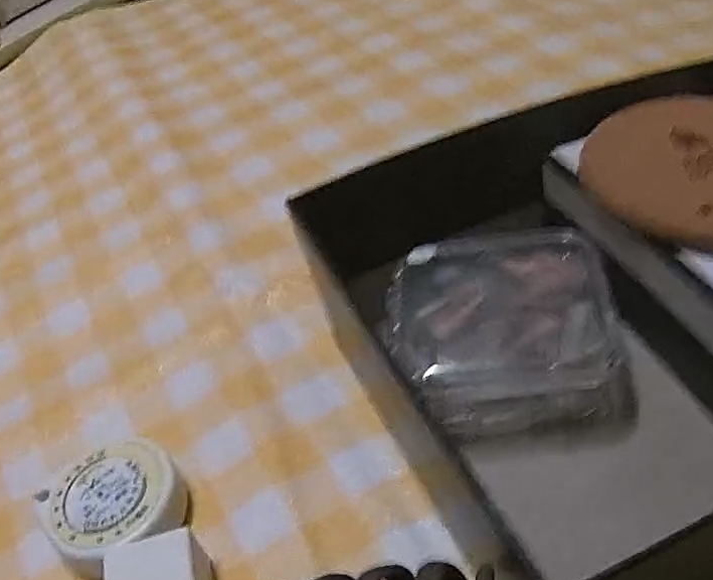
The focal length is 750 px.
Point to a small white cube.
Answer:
(155, 579)

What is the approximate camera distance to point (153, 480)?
24.5cm

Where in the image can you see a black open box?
[629, 574]

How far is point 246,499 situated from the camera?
248mm

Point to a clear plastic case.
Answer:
(509, 328)

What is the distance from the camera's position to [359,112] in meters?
0.420

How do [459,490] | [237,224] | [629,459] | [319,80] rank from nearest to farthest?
[459,490]
[629,459]
[237,224]
[319,80]

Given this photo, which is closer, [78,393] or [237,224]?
[78,393]

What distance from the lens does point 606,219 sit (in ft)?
0.820

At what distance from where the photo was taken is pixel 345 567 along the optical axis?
0.720ft

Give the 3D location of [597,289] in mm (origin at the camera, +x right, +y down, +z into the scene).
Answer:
(81, -3, 247)

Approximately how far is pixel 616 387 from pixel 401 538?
8.5 cm

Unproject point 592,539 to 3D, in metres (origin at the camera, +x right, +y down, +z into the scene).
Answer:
(0.070, 0.072, 0.205)

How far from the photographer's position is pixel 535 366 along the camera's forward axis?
0.233 metres

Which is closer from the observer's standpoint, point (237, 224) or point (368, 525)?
point (368, 525)

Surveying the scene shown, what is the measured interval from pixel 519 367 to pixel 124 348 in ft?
0.573

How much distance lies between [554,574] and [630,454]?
50 millimetres

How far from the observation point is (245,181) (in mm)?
391

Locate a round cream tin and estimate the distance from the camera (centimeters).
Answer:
(117, 500), 24.1 centimeters

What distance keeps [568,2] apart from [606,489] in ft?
1.245

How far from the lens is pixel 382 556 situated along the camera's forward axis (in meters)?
0.220
